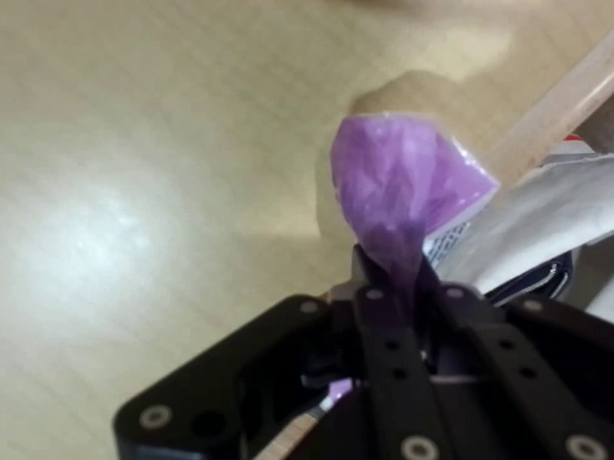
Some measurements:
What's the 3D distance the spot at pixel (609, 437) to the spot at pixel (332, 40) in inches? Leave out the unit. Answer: 5.5
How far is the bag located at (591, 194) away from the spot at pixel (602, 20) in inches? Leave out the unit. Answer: 6.0
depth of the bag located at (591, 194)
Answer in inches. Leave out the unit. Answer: 11.2
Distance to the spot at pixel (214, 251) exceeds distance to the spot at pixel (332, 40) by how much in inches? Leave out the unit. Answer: 1.1
